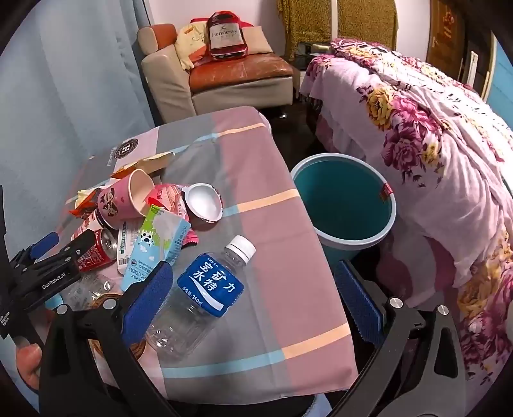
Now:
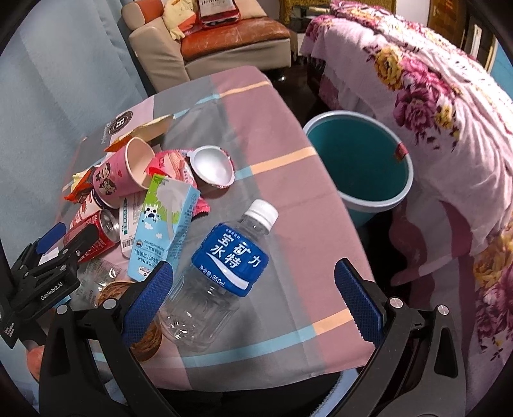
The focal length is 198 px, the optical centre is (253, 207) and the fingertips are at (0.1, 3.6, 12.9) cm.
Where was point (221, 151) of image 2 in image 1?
[212, 189]
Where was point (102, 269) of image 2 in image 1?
[97, 281]
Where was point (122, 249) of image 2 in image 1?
[118, 266]
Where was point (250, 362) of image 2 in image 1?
[222, 378]
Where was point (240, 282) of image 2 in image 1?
[216, 304]
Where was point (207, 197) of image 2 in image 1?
[197, 229]
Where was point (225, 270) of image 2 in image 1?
[203, 292]
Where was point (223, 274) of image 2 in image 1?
[201, 295]
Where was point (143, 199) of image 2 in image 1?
[141, 225]
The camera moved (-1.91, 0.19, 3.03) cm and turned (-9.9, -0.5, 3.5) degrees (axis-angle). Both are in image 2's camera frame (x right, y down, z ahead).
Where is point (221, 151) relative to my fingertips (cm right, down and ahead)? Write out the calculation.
In image 1: (212, 189)
Lens distortion: too large to triangulate
Depth ≈ 26.6 cm
Right of the camera ≈ -4.5 cm
Down from the camera ≈ -7.8 cm
Offset = (right, down, depth) − fingertips = (-4.5, -7.8, 26.6) − (0.1, 3.6, 12.9) = (-4.6, -11.4, 13.7) cm
Between the fingers? no
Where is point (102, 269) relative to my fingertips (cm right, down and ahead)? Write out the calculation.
In image 1: (97, 281)
Lens distortion: too large to triangulate
Depth ≈ 20.2 cm
Right of the camera ≈ -20.7 cm
Down from the camera ≈ 8.5 cm
Offset = (right, down, depth) − fingertips = (-20.7, 8.5, 20.2) − (0.1, 3.6, 12.9) = (-20.8, 4.9, 7.3) cm
Between the fingers? no
